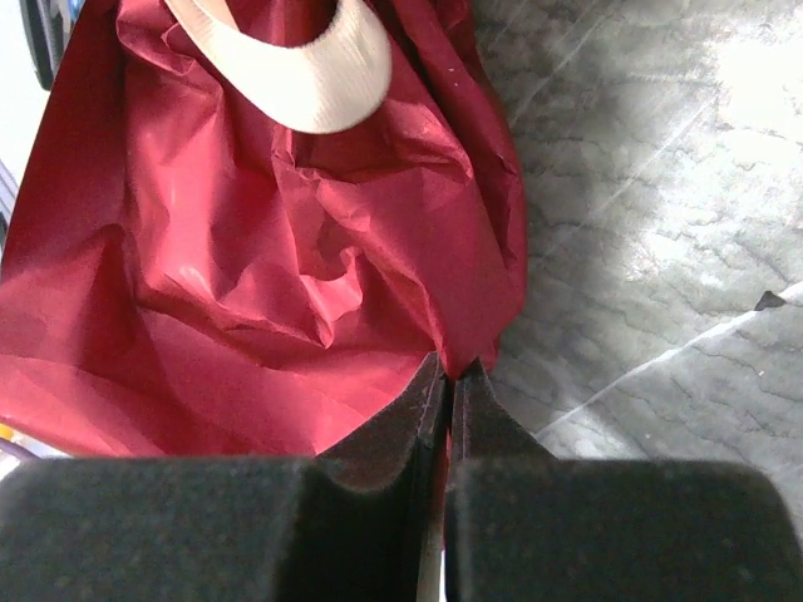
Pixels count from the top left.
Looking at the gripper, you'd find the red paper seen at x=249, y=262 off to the left in this shot.
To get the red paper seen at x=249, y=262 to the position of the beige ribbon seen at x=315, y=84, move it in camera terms 3.3 cm right, 3.2 cm up and 4.8 cm back.
